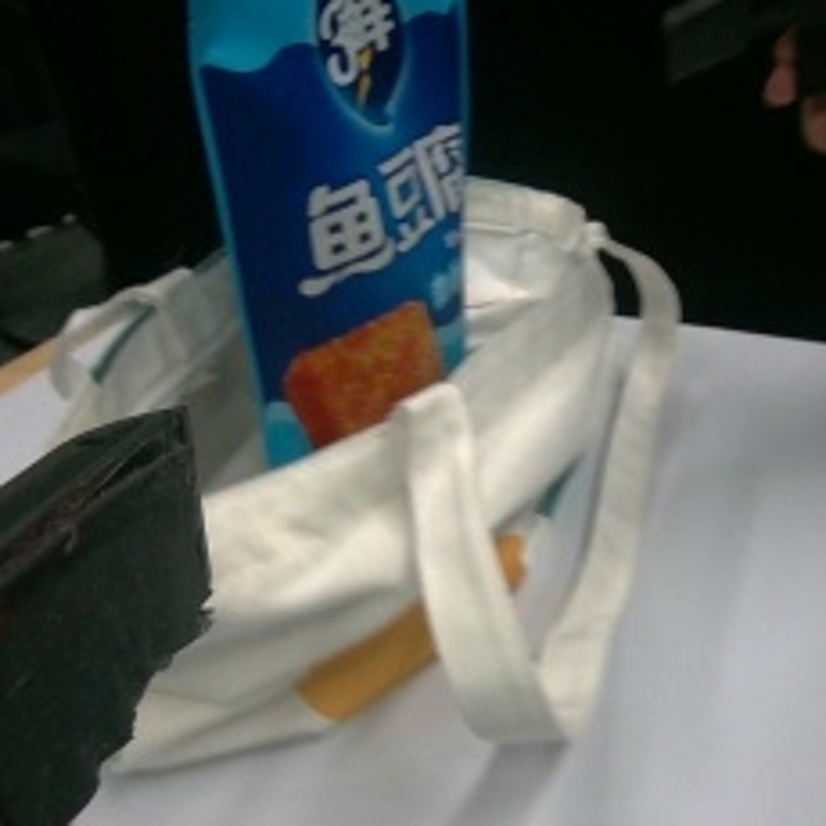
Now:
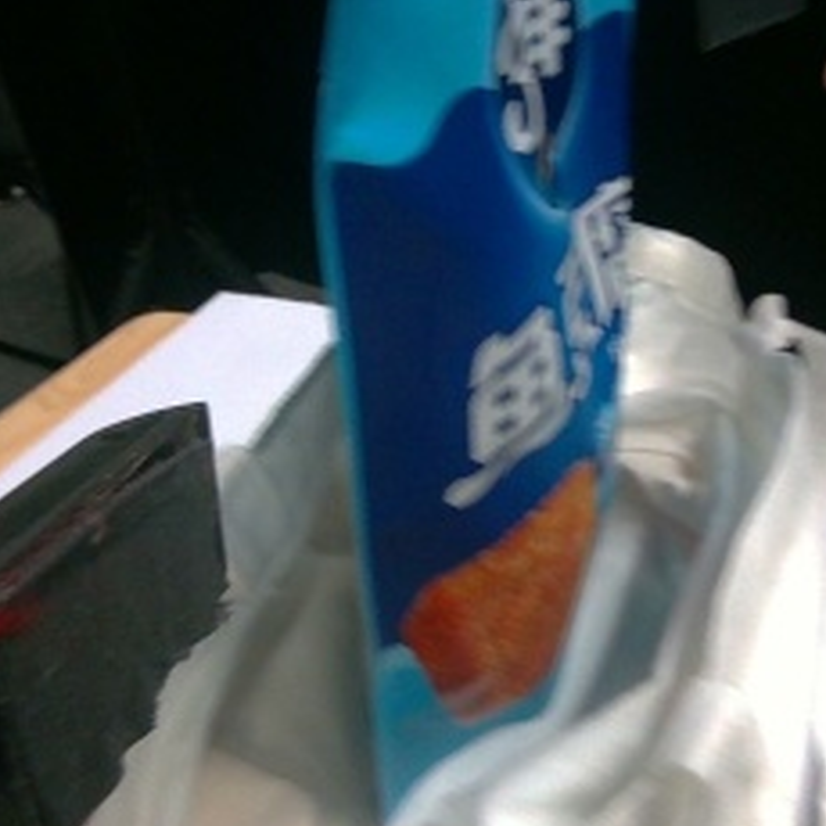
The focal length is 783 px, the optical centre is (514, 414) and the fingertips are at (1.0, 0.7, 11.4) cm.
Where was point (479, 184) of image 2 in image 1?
[306, 95]
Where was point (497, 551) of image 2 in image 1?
[346, 342]
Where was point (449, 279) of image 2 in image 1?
[288, 142]
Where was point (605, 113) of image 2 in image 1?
[431, 80]
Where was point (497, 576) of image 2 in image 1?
[348, 362]
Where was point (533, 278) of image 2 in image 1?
[354, 161]
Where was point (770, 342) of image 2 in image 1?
[582, 251]
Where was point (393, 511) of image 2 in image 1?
[261, 287]
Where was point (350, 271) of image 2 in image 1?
[218, 129]
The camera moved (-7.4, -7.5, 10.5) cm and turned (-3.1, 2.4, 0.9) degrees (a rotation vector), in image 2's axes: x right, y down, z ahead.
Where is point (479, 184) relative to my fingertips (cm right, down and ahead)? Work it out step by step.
Same point in image 1: (306, 95)
Lens distortion: small
Corrected for the turn = (306, 95) rotated by (3.1, -2.4, -0.9) degrees = (259, 44)
Shift in x = 259 − 479 = -220 px
Pixels from centre = 259 − 514 = -255 px
Depth = (focal length × move right − pixels from centre × move ahead) / shift = (783 × (-7.4) − (-255) × 10.5) / (-220) = (-5794.2 − (-2677.5)) / (-220) = -3116.7 / (-220) = 14.2 cm
Right of the camera = (x − centre x) × depth / focal length = (479 − 514) × 14.2 / 783 = -0.6 cm
Down from the camera = (y − centre y) × depth / focal length = (184 − 414) × 14.2 / 783 = -4.2 cm
From the fingertips = (right, down, depth) − fingertips = (-0.6, -4.2, 14.2) − (1.0, 0.7, 11.4) = (-1.6, -4.9, 2.8) cm
Between the fingers? no
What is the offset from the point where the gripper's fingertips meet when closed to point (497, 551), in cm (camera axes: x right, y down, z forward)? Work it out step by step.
Same point in image 1: (346, 342)
Lens distortion: small
Corrected for the turn = (346, 342) rotated by (3.1, -2.4, -0.9) degrees = (309, 301)
Shift in y = 301 − 551 = -250 px
Pixels from centre = 301 − 414 = -113 px
Depth = (focal length × move down − pixels from centre × move ahead) / shift = (783 × (-7.5) − (-113) × 10.5) / (-250) = (-5872.5 − (-1186.5)) / (-250) = -4686 / (-250) = 18.7 cm
Right of the camera = (x − centre x) × depth / focal length = (497 − 514) × 18.7 / 783 = -0.4 cm
Down from the camera = (y − centre y) × depth / focal length = (551 − 414) × 18.7 / 783 = 3.3 cm
From the fingertips = (right, down, depth) − fingertips = (-0.4, 3.3, 18.7) − (1.0, 0.7, 11.4) = (-1.4, 2.6, 7.3) cm
Between the fingers? no
